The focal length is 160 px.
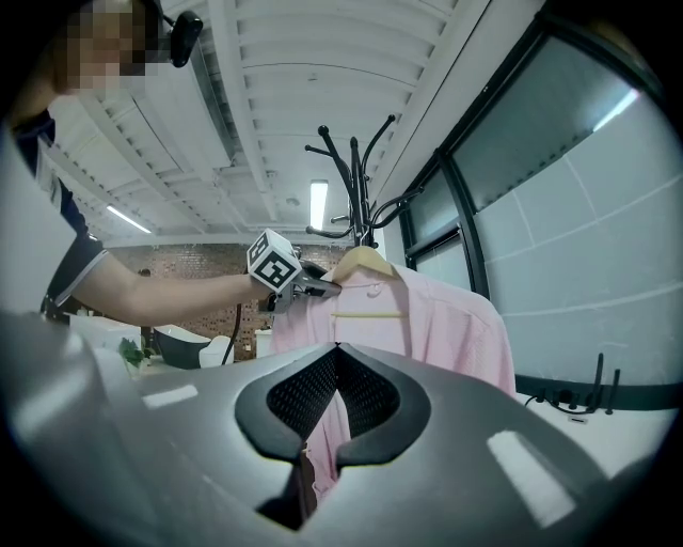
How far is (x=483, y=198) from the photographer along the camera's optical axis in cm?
100.1

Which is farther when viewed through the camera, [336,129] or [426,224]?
[426,224]

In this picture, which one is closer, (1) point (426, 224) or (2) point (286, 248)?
(2) point (286, 248)

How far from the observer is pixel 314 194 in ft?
5.95

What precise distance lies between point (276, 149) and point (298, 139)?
0.29 m

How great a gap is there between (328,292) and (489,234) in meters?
1.34

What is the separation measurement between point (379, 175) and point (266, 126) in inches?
58.44

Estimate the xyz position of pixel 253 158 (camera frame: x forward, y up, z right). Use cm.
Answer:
(148.3, 122.8, -99.6)

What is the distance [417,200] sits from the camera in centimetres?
197.5

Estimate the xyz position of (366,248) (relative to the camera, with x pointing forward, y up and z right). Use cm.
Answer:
(33.9, 4.1, 5.3)

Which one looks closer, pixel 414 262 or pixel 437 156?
pixel 437 156

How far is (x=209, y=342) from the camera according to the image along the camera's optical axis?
2.21 m

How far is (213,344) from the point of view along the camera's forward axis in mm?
2137

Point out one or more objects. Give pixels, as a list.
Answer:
- robe (427,322)

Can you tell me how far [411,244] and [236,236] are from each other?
335.0 centimetres

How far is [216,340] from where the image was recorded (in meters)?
2.26

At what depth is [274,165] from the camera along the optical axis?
1801 mm

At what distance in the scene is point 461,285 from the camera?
119.9 cm
